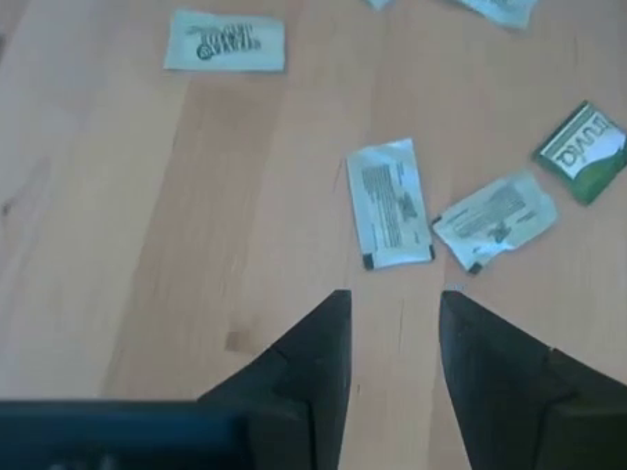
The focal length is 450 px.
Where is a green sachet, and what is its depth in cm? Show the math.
Location: (590, 149)
Edge pixels: (561, 127), (614, 177)
Size in the image = sqrt((614 - 561)^2 + (177 - 127)^2) = 73 px
Actual size: about 3.9 cm
Distance from the camera = focal length * actual size / size in the image = 450 * 3.9 / 73 = 24.0 cm
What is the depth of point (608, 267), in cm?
22.5
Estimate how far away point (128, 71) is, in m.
0.23
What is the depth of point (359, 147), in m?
0.23
